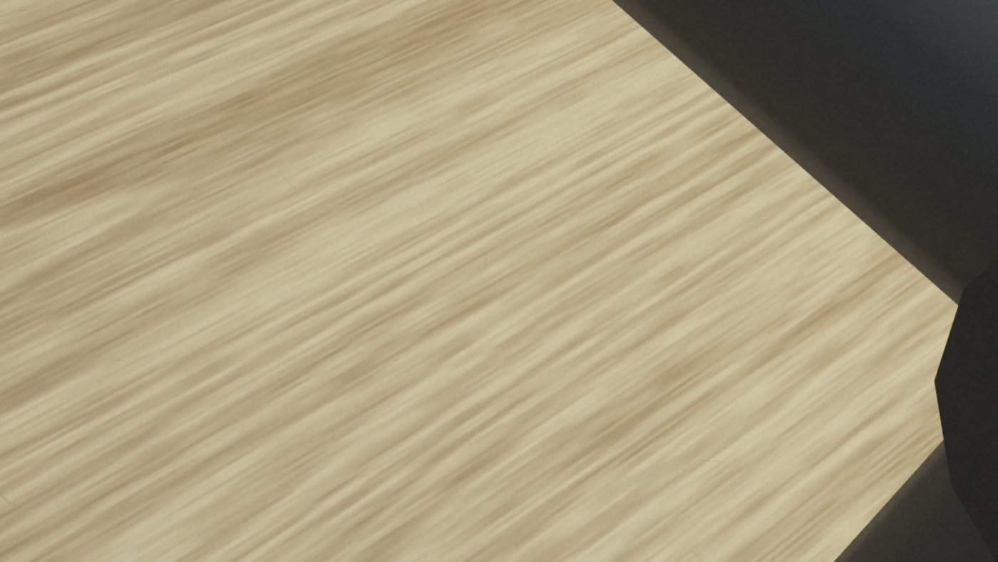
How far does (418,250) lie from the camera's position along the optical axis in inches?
31.81

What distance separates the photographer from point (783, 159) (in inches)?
35.73

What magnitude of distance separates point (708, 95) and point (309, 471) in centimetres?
27.9

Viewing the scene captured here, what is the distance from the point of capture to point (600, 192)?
2.820 ft

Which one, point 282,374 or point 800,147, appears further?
point 282,374

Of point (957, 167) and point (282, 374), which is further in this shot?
point (282, 374)

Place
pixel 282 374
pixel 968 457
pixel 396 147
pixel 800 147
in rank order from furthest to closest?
pixel 396 147 > pixel 282 374 > pixel 800 147 > pixel 968 457

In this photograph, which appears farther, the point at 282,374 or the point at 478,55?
the point at 478,55

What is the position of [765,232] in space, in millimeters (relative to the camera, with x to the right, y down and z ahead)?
(101, -18, 873)

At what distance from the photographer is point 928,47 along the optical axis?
0.360 metres

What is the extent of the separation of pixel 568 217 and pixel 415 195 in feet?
0.192

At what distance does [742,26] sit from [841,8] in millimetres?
22

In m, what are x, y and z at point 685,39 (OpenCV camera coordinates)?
(0.033, -0.042, 0.406)

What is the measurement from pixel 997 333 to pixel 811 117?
67 millimetres

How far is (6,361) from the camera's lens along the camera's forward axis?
71.7 cm

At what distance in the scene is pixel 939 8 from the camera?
36.2 cm

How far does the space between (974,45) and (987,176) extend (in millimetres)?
21

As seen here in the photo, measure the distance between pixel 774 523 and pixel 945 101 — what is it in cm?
42.7

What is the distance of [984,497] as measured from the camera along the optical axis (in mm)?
339

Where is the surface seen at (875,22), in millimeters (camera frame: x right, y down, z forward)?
(60, -41, 367)

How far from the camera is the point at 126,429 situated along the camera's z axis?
28.04 inches

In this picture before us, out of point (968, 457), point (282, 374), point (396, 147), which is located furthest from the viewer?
point (396, 147)

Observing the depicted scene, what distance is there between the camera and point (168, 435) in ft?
2.348
